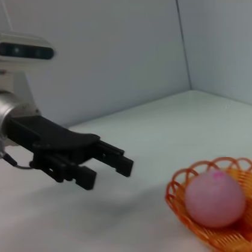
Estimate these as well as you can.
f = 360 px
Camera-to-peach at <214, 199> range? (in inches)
Looks like 14.9 inches.
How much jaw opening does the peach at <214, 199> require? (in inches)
roughly 2.5 inches
